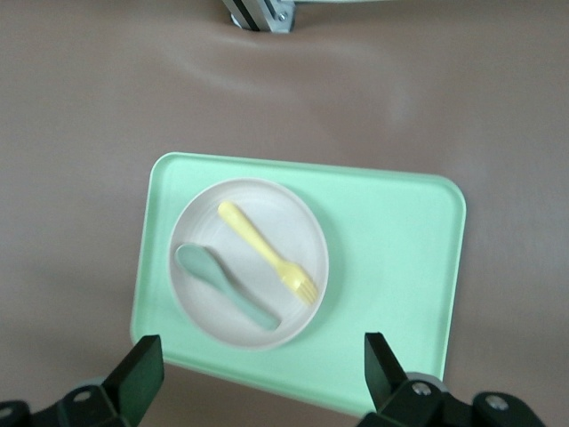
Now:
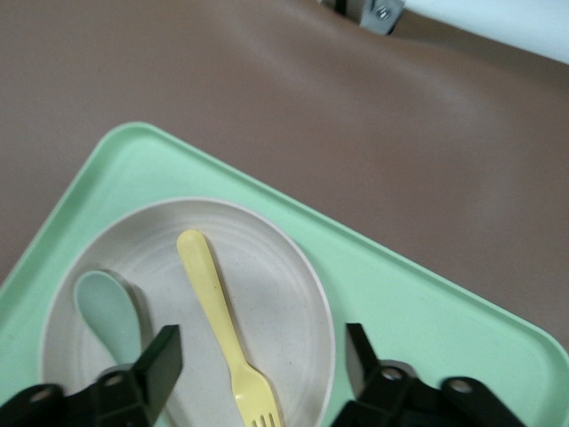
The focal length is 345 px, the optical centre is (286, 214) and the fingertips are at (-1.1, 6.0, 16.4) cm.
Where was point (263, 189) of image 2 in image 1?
[253, 162]
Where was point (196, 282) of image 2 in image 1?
[238, 230]
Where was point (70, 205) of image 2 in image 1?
[151, 217]
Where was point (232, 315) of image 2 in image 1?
[265, 239]
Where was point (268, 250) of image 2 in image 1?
[269, 196]
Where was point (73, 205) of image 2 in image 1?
[152, 217]
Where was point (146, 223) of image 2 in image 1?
[197, 209]
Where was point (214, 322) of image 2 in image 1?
[257, 247]
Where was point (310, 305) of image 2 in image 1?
[304, 216]
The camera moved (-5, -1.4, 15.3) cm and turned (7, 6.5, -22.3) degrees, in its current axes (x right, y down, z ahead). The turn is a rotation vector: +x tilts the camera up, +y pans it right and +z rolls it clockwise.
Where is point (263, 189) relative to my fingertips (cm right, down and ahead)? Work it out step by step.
Match in image 1: (253, 162)
Lens distortion: small
Corrected for the turn = (253, 162) rotated by (-7, -6.5, 22.3) degrees = (229, 187)
Disparity in x = 229 - 263 = -34 px
Pixels from centre = 229 - 286 = -57 px
Depth = (focal length * move right - pixels from centre * move ahead) / disparity = (345 * (-5) - (-57) * 15.3) / (-34) = (-1725 - (-872.1)) / (-34) = -852.9 / (-34) = 25.1 cm
Right of the camera = (x - centre x) * depth / focal length = (263 - 286) * 25.1 / 345 = -1.7 cm
Down from the camera = (y - centre y) * depth / focal length = (189 - 214) * 25.1 / 345 = -1.8 cm
Offset = (right, down, depth) - fingertips = (-1.7, -1.8, 25.1) - (-1.1, 6.0, 16.4) = (-0.6, -7.8, 8.7) cm
Between the fingers? no
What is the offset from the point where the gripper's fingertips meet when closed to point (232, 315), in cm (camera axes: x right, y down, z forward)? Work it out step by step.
Match in image 1: (265, 239)
Lens distortion: small
Corrected for the turn = (265, 239) rotated by (-7, -6.5, 22.3) degrees = (209, 264)
Disparity in y = 264 - 315 = -51 px
Pixels from centre = 264 - 214 = 50 px
Depth = (focal length * move down - pixels from centre * move ahead) / disparity = (345 * (-1.4) - 50 * 15.3) / (-51) = (-483 - 765) / (-51) = -1248 / (-51) = 24.5 cm
Right of the camera = (x - centre x) * depth / focal length = (232 - 286) * 24.5 / 345 = -3.8 cm
Down from the camera = (y - centre y) * depth / focal length = (315 - 214) * 24.5 / 345 = 7.2 cm
Offset = (right, down, depth) - fingertips = (-3.8, 7.2, 24.5) - (-1.1, 6.0, 16.4) = (-2.7, 1.2, 8.1) cm
Between the fingers? no
